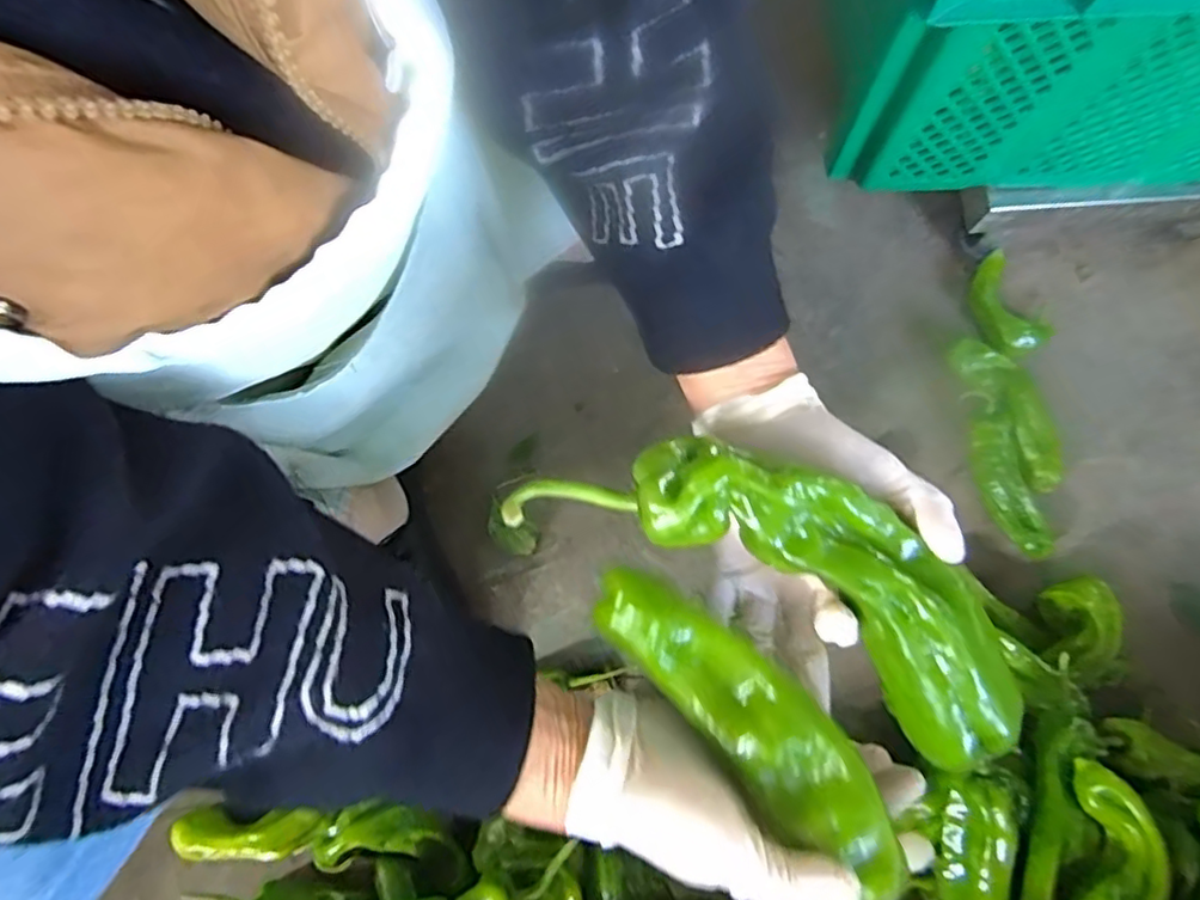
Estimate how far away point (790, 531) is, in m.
0.306
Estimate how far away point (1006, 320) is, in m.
0.714
